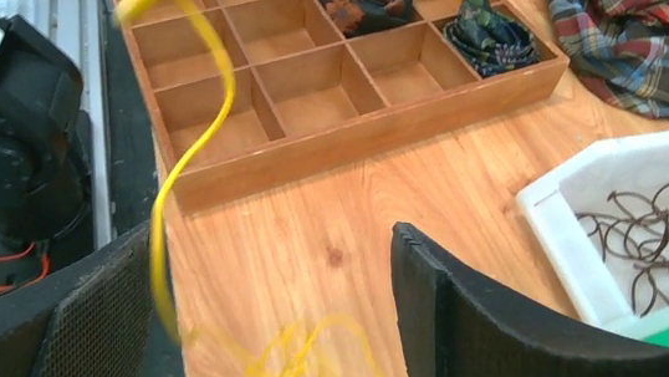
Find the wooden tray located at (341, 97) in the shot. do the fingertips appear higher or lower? lower
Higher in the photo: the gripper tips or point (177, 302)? the gripper tips
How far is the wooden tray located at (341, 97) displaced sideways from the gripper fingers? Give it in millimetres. 43 millimetres right
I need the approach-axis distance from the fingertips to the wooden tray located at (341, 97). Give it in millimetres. 276 millimetres
